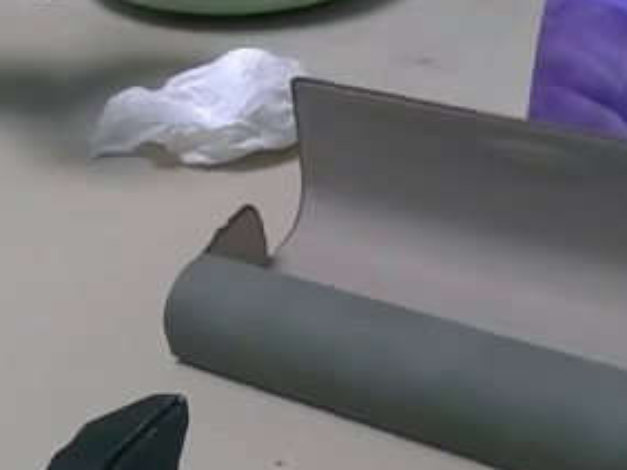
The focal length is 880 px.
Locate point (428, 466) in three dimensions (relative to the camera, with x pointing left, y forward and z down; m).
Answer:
(-0.029, 0.214, 0.058)

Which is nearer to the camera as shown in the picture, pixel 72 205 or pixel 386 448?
pixel 386 448

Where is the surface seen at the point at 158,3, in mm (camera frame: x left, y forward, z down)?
(78, 465, -116)

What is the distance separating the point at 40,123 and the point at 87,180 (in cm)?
5.5

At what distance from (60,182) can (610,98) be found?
20.2 centimetres

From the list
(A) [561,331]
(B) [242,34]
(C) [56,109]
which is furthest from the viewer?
(B) [242,34]

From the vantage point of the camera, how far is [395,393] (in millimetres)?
219

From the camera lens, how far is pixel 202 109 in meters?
0.344

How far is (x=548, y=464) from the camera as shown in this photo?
0.207 m

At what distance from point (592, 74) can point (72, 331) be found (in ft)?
0.659

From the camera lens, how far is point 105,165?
1.128 ft

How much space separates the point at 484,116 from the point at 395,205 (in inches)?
1.80

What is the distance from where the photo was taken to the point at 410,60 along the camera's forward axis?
1.399ft

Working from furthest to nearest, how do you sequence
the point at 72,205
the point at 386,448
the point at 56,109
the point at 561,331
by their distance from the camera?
the point at 56,109 → the point at 72,205 → the point at 561,331 → the point at 386,448

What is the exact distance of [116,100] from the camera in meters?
0.355

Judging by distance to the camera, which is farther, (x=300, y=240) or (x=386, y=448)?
(x=300, y=240)

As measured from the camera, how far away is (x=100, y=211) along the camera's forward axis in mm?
316

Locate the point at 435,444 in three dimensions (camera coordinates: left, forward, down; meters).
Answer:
(-0.031, 0.219, 0.053)

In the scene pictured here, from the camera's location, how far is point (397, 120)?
0.912 ft

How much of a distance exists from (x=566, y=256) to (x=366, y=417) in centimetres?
9.3

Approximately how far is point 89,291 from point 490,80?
0.711 feet

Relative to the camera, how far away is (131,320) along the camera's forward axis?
0.867 ft
